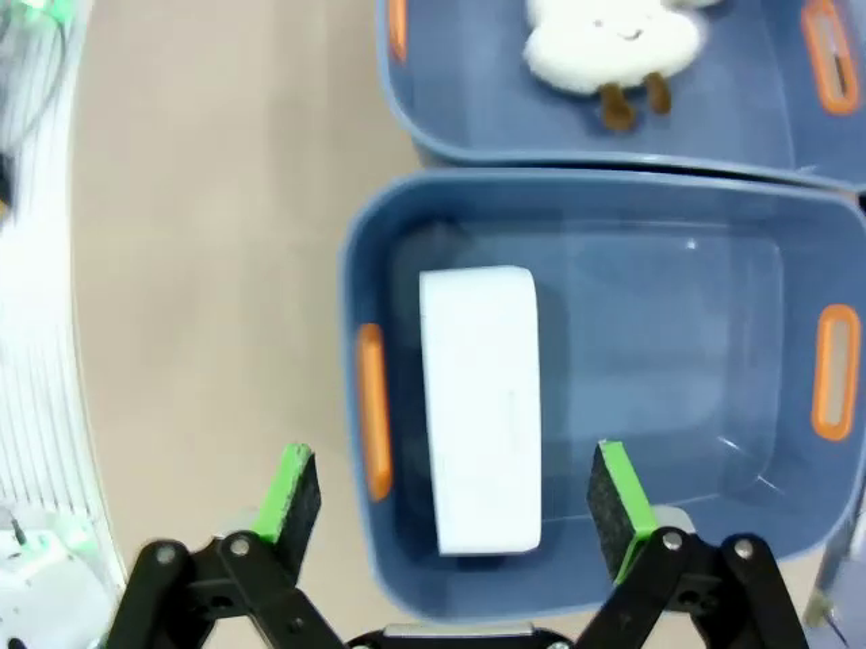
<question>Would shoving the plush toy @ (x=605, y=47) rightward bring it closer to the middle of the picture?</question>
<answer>No</answer>
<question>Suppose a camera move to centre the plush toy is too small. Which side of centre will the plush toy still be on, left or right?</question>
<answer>Right</answer>
